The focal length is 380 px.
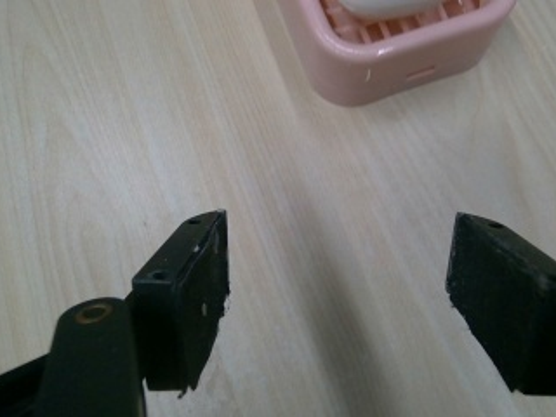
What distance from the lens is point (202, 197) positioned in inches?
6.58

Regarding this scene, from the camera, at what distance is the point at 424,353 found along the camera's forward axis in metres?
0.148

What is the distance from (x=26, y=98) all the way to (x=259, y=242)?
129mm

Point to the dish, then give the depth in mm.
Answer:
(419, 52), 144 mm

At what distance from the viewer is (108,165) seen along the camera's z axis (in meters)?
0.173

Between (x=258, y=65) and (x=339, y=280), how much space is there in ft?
0.345

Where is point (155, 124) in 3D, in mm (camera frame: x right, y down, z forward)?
(-55, -38, 175)

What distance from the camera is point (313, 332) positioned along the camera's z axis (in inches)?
6.02

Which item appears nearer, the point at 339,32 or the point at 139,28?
the point at 339,32

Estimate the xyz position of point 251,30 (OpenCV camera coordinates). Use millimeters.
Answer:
(-13, -85, 180)

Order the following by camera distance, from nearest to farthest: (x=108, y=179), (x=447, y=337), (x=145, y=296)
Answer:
(x=145, y=296), (x=447, y=337), (x=108, y=179)

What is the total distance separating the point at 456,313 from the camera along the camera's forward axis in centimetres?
15.0

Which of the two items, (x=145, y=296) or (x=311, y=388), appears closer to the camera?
(x=145, y=296)

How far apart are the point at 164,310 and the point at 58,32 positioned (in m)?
0.179

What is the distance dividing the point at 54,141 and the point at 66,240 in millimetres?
46

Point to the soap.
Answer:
[386, 6]

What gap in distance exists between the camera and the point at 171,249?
8.0 cm

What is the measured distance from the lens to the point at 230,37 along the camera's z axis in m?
0.180

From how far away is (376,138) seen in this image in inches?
6.54
